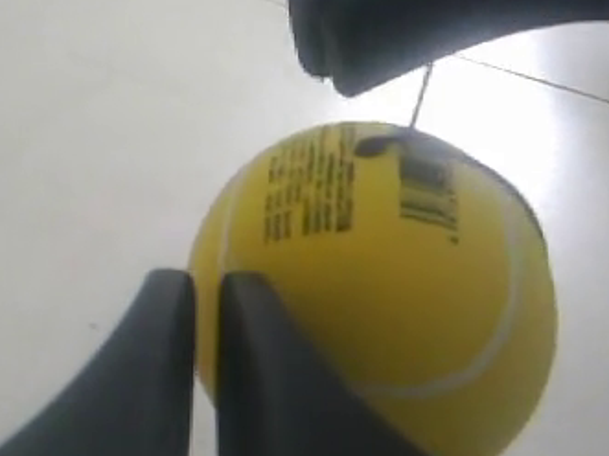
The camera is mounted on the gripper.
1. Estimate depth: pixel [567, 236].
573 millimeters
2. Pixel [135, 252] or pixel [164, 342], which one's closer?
pixel [164, 342]
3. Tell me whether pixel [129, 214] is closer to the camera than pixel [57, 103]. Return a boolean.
true
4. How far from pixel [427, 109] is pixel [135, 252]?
308 millimeters
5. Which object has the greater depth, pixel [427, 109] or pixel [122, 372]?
pixel [427, 109]
